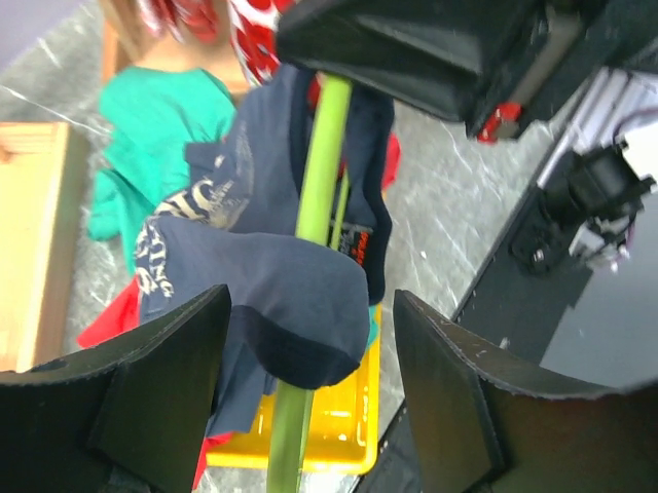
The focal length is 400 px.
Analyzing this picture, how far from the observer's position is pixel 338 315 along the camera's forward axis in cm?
14.6

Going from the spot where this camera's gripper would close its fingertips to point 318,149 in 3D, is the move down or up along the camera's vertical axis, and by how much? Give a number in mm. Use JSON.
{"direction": "up", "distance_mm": 56}

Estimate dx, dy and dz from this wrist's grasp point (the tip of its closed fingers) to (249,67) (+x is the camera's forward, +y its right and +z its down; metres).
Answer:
(0.242, -0.070, -0.195)

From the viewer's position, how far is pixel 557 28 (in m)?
0.112

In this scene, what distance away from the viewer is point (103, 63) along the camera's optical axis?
517 millimetres

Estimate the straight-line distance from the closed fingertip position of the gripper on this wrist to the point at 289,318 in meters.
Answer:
0.011

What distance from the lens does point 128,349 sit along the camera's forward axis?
0.086 meters

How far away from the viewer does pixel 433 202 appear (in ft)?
1.823

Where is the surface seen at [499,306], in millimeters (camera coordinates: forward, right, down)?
(519, 222, 74)

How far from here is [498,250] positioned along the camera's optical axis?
54.2 cm

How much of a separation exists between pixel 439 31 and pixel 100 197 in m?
0.467

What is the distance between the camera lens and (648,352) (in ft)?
1.697

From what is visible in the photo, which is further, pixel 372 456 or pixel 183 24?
pixel 183 24

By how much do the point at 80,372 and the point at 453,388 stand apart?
0.070 m

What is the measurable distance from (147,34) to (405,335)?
625 millimetres

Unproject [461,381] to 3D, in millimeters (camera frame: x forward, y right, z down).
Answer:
(76, 25, 25)

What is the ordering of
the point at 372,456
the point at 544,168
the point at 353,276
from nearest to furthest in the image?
the point at 353,276 < the point at 372,456 < the point at 544,168

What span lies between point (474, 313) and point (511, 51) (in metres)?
0.432

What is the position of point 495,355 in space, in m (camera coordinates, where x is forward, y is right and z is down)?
(0.086, 0.036, 0.023)

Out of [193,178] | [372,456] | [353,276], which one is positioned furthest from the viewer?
[193,178]

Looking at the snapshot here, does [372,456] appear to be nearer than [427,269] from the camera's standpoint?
Yes

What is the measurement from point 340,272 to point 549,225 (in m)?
0.505

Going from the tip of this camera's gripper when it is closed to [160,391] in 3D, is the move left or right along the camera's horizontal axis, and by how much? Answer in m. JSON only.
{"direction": "left", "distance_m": 0.032}

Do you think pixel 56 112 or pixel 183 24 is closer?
pixel 183 24

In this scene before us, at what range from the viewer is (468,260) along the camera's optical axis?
53.7cm

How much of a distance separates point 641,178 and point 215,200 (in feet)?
1.417

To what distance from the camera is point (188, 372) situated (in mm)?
108
